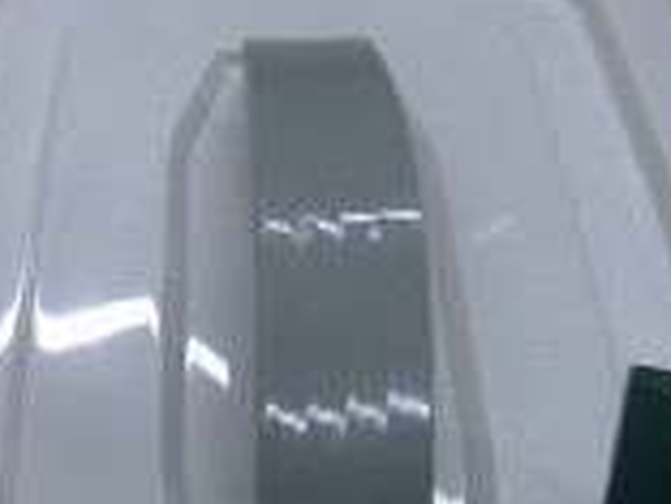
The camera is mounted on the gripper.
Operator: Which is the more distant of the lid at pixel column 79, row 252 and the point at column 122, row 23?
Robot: The point at column 122, row 23
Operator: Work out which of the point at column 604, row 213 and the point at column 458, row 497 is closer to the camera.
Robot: The point at column 458, row 497
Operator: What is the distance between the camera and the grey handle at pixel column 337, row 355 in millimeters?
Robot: ~137 mm
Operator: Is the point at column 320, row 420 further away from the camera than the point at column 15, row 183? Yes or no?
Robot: No
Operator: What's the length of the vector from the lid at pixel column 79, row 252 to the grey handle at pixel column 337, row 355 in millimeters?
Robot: ~62 mm
